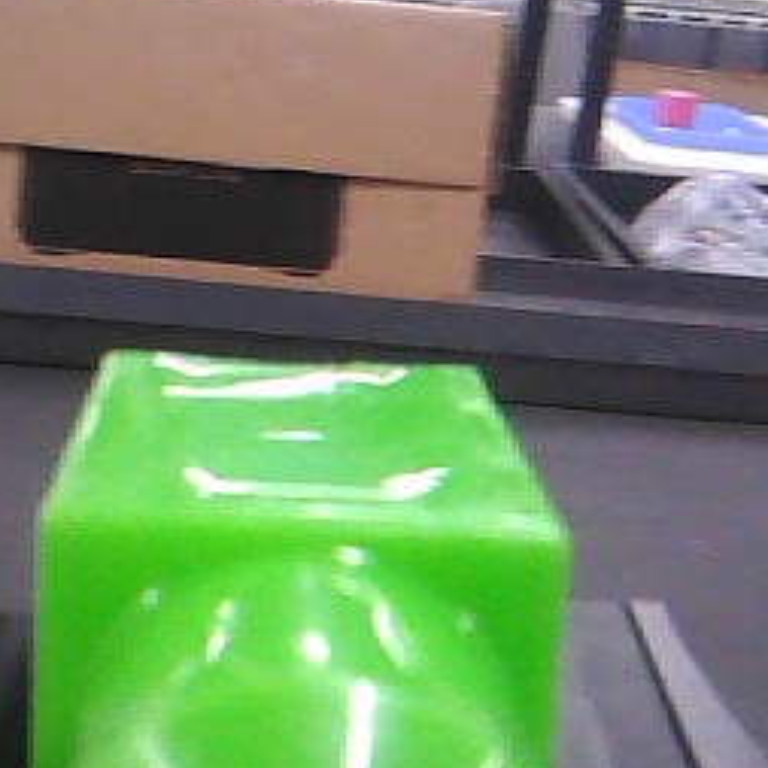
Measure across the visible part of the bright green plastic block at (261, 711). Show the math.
True span ~ 3.1 cm
Edges: (31, 711), (557, 711)
Apparent span = 557 - 31 = 526 px
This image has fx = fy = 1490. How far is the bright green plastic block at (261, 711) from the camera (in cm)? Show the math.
Distance from the camera = focal length * true span / apparent span = 1490 * 3.1 / 526 = 8.8 cm
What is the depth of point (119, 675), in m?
0.083
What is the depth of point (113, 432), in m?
0.102
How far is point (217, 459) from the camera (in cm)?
9.7
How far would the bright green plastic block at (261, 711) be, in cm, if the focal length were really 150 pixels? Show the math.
Distance from the camera = focal length * true span / apparent span = 150 * 3.1 / 526 = 0.9 cm
